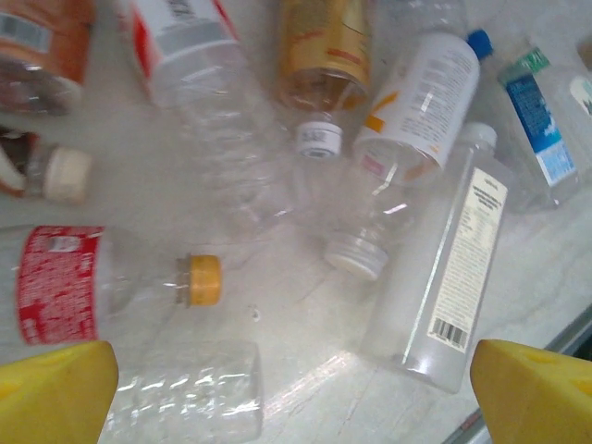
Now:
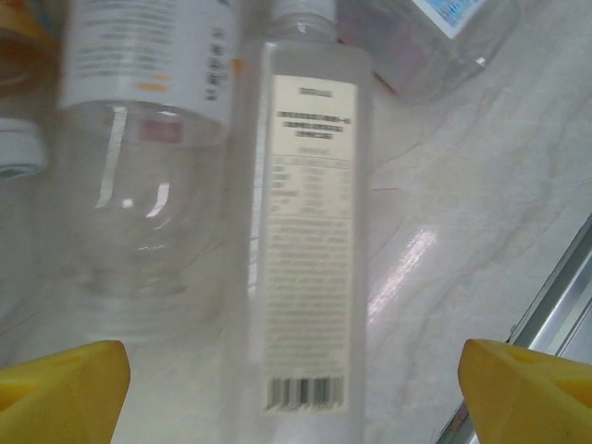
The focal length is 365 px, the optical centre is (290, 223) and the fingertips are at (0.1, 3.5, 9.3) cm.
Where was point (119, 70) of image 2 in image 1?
[423, 135]
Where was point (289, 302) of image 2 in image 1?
[455, 281]
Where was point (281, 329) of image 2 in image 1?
[448, 294]
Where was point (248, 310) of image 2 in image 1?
[433, 277]
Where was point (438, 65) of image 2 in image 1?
[528, 195]
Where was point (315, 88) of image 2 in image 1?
[491, 182]
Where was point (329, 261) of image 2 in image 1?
[476, 269]
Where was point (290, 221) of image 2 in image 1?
[465, 241]
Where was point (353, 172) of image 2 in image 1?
[496, 230]
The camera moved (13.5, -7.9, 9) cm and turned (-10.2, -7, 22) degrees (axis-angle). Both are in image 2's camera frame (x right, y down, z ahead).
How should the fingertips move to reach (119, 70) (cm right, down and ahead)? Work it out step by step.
In image 1: (423, 135)
Lens distortion: small
With the camera's turn undone = (423, 135) rotated by (10.2, 7, -22) degrees = (425, -2)
Parallax in x = 425 - 119 = 306 px
Pixels from centre = 425 - 290 = 135 px
Depth = (focal length · move right - pixels from centre · move ahead) / parallax = (365 · 13.5 - 135 · 9) / 306 = (4927.5 - 1215) / 306 = 3712.5 / 306 = 12.1 cm
Right of the camera = (x - centre x) · depth / focal length = (119 - 290) · 12.1 / 365 = -5.7 cm
Down from the camera = (y - centre y) · depth / focal length = (70 - 223) · 12.1 / 365 = -5.1 cm
Offset = (right, down, depth) - fingertips = (-5.7, -5.1, 12.1) - (0.1, 3.5, 9.3) = (-5.8, -8.6, 2.8) cm
Between the fingers? no
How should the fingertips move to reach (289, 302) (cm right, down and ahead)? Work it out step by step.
In image 1: (455, 281)
Lens distortion: small
With the camera's turn undone = (455, 281) rotated by (10.2, 7, -22) degrees = (510, 139)
Parallax in x = 510 - 289 = 221 px
Pixels from centre = 510 - 290 = 220 px
Depth = (focal length · move right - pixels from centre · move ahead) / parallax = (365 · 13.5 - 220 · 9) / 221 = (4927.5 - 1980) / 221 = 2947.5 / 221 = 13.3 cm
Right of the camera = (x - centre x) · depth / focal length = (289 - 290) · 13.3 / 365 = 0.0 cm
Down from the camera = (y - centre y) · depth / focal length = (302 - 223) · 13.3 / 365 = 2.9 cm
Offset = (right, down, depth) - fingertips = (0.0, 2.9, 13.3) - (0.1, 3.5, 9.3) = (-0.1, -0.6, 4.0) cm
Between the fingers? no
